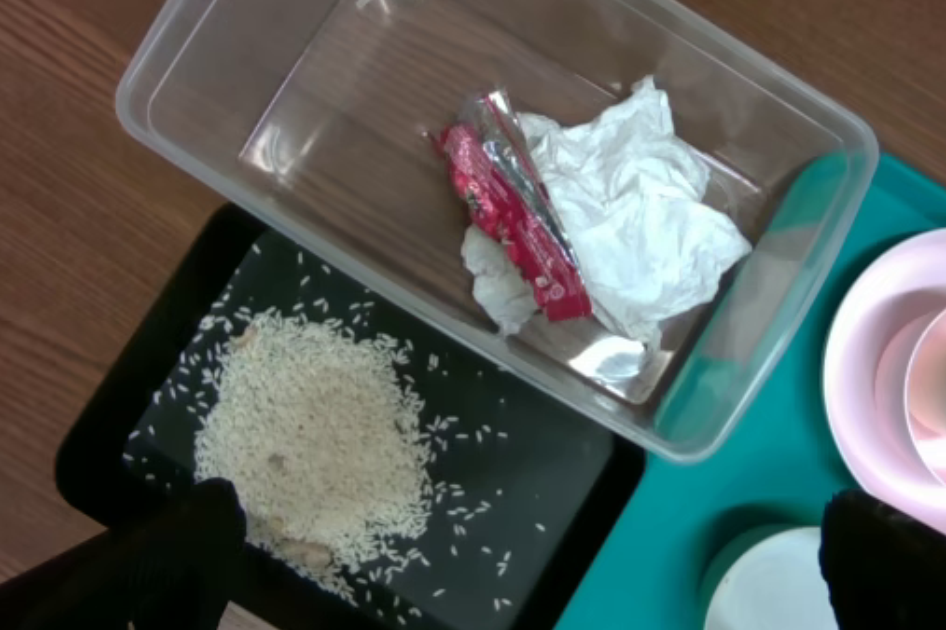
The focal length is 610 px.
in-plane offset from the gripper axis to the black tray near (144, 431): 22.8 centimetres to the left and 15.0 centimetres down
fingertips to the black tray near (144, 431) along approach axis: 20.9 centimetres
